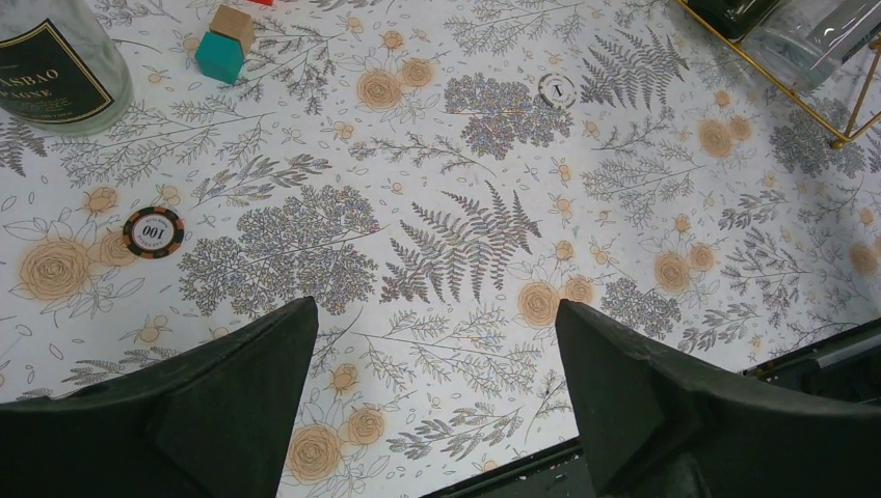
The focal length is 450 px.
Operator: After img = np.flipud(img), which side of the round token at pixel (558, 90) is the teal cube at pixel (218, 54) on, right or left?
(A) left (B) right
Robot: (A)
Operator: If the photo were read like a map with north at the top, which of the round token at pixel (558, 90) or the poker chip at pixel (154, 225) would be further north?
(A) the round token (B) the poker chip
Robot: (A)
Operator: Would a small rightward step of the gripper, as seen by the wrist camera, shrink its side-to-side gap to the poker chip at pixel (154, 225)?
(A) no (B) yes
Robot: (A)
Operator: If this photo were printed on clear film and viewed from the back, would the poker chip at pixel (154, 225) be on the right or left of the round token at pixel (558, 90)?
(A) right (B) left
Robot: (A)
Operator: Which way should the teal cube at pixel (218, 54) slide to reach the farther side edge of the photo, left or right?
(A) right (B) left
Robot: (A)
